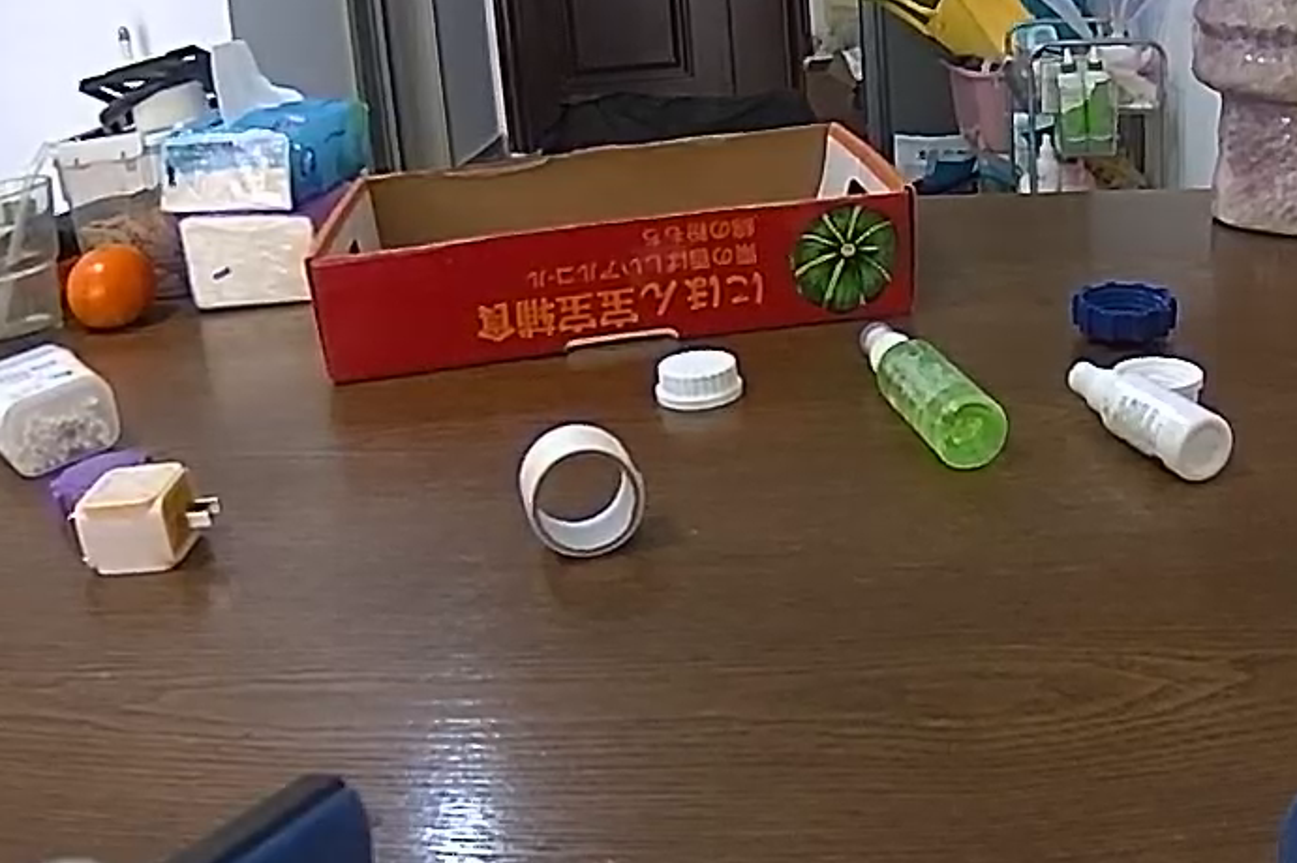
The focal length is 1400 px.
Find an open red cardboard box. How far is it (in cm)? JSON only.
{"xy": [616, 297], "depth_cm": 73.9}
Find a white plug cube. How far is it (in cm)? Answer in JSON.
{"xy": [132, 513], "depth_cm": 52.3}
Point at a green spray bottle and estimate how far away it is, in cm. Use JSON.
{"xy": [937, 394], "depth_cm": 58.4}
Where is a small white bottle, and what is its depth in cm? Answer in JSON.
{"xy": [1145, 417], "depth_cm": 56.7}
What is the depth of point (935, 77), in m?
3.369
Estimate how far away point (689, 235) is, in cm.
73.1
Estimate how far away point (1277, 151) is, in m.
0.879
